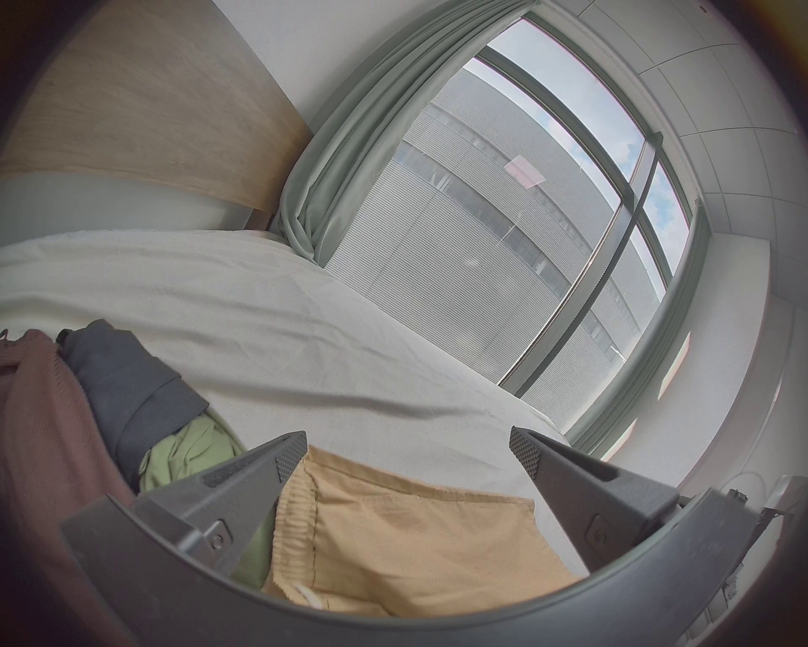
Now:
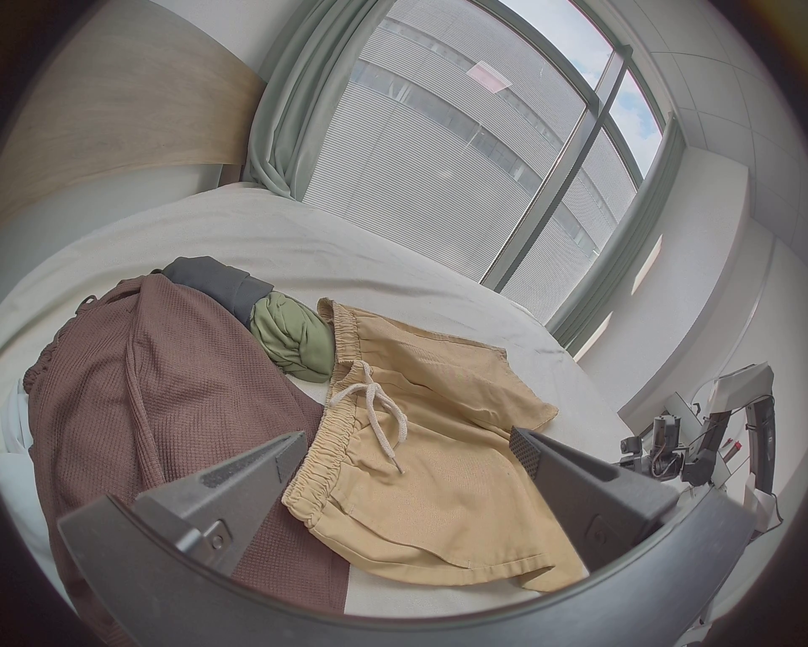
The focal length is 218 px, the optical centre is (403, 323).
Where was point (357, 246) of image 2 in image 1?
[369, 335]
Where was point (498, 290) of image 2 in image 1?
[519, 394]
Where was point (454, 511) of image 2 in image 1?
out of view
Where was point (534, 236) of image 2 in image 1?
[562, 340]
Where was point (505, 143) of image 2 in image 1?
[540, 239]
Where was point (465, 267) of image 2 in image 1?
[484, 367]
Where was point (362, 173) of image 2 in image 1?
[391, 251]
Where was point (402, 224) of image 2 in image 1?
[425, 312]
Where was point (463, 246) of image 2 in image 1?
[486, 344]
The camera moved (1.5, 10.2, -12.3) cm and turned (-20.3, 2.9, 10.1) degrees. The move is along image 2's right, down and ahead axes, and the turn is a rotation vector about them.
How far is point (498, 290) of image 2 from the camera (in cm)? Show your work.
In image 1: (519, 394)
Lens distortion: too large to triangulate
Depth by eye: about 142.8 cm
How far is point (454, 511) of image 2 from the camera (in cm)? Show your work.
In image 1: out of view, so can't triangulate
Depth by eye: about 18.1 cm
